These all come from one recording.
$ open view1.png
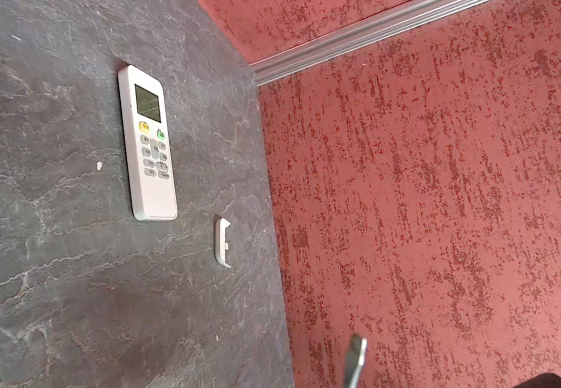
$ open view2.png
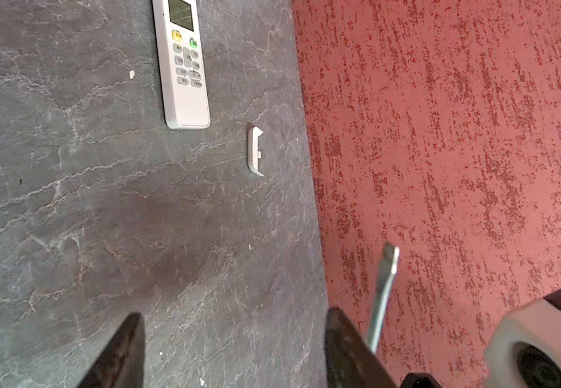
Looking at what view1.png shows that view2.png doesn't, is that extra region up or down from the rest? up
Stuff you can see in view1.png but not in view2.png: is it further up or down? up
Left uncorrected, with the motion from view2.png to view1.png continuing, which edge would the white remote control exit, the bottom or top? bottom
